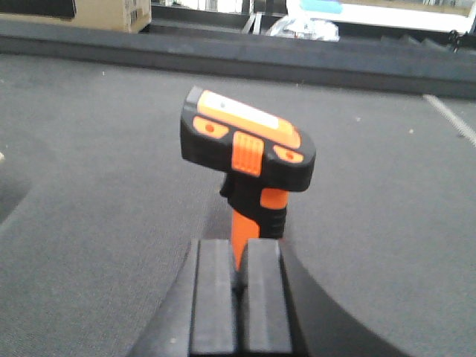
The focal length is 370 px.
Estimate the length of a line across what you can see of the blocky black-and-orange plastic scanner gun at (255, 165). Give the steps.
True size ≈ 11.8 cm
Edges: (220, 95), (284, 224)
Size in the image = √((284 − 220)² + (224 − 95)²) = 144 px
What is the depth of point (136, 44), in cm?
85.0
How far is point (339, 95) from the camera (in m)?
0.81
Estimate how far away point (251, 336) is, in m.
0.07
